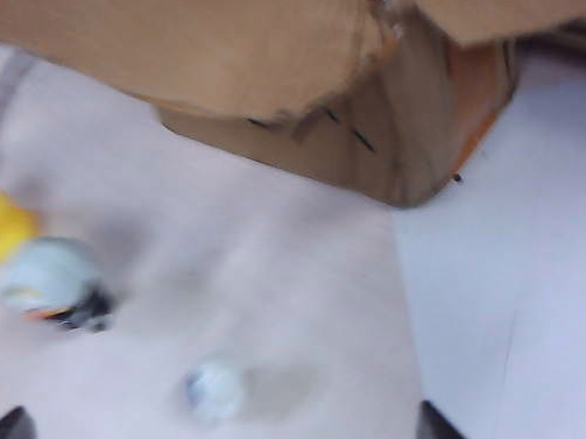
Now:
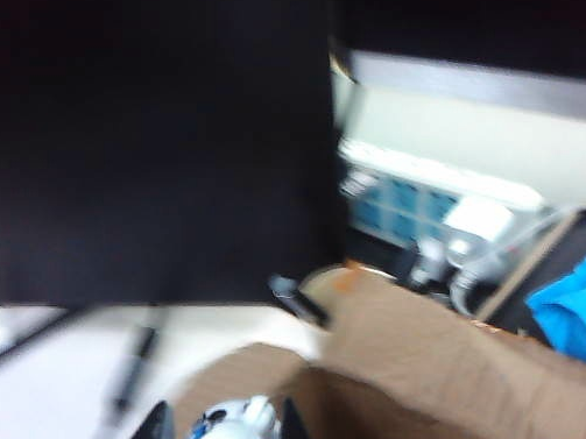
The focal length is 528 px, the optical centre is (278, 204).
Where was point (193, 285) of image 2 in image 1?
out of view
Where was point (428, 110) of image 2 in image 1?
out of view
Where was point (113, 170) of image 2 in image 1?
out of view
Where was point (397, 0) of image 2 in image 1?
out of view
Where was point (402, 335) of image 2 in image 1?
out of view
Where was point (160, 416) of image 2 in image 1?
on the gripper
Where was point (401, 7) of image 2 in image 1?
out of view
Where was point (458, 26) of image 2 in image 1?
out of view
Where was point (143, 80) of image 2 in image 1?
out of view
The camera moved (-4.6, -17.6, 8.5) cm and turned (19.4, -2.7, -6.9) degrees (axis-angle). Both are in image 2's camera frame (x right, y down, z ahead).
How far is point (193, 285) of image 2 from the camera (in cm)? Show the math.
Match in image 1: out of view, so can't triangulate
Depth ~ 43.1 cm
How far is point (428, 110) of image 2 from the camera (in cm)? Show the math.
Match in image 1: out of view, so can't triangulate
Depth ~ 51.6 cm
